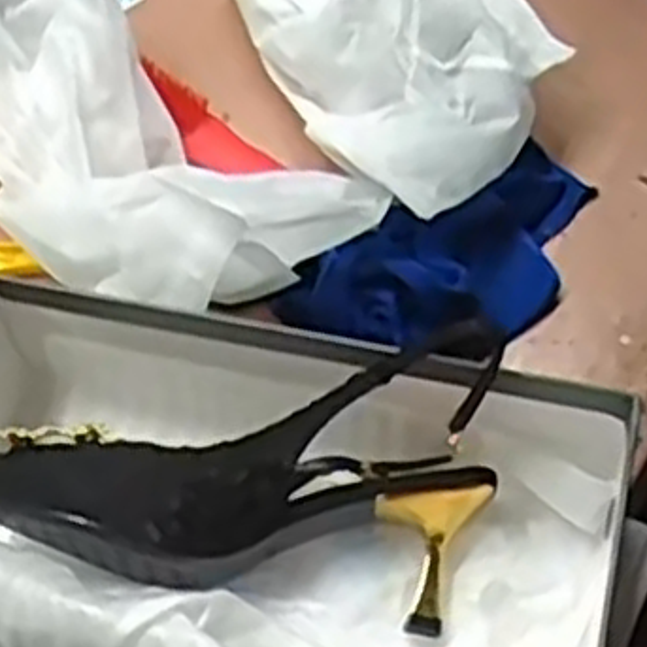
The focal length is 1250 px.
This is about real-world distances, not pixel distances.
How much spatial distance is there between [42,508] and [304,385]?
131 mm

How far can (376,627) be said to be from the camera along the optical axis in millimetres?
540

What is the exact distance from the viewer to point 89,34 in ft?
2.044

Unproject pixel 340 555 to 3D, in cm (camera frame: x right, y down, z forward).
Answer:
(0.8, 10.6, 56.5)

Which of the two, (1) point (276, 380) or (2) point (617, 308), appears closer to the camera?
(1) point (276, 380)

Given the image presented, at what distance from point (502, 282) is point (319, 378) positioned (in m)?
0.138

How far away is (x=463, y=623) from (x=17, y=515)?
19.4 centimetres

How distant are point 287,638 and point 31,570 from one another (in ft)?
0.351

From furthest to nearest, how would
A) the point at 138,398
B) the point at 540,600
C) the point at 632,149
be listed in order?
the point at 632,149 → the point at 138,398 → the point at 540,600

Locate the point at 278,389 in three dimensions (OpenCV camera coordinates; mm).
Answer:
(-21, 30, 574)

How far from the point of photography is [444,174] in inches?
24.20

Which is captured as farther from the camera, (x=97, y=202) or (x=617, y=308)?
(x=617, y=308)

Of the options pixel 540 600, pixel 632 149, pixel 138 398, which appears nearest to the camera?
pixel 540 600

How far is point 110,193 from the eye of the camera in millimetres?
561

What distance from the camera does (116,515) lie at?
1.630 ft

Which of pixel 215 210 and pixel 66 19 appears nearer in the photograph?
pixel 215 210

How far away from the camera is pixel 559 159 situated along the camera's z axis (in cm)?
69.1

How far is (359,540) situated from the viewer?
569 mm

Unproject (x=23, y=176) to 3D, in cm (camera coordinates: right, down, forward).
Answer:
(-14.9, -7.3, 62.2)

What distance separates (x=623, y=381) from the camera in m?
0.619

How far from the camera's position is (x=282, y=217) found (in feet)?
1.838

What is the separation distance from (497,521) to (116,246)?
0.702 ft

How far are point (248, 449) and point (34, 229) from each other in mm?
157
